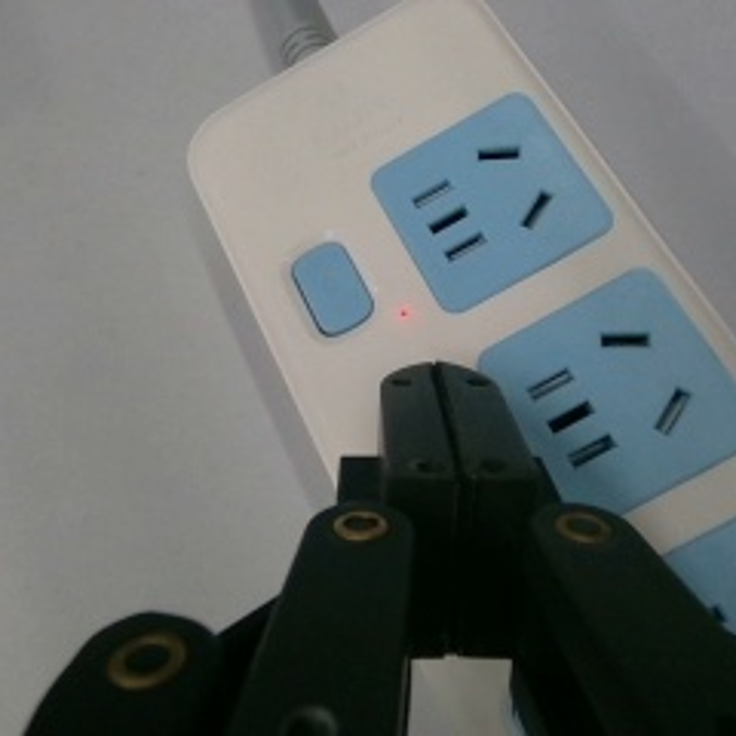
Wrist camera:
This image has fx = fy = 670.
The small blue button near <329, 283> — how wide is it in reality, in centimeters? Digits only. 1.1
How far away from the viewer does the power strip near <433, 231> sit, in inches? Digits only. 4.8
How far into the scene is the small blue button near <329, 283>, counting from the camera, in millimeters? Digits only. 125
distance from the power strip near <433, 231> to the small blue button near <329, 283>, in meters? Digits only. 0.022
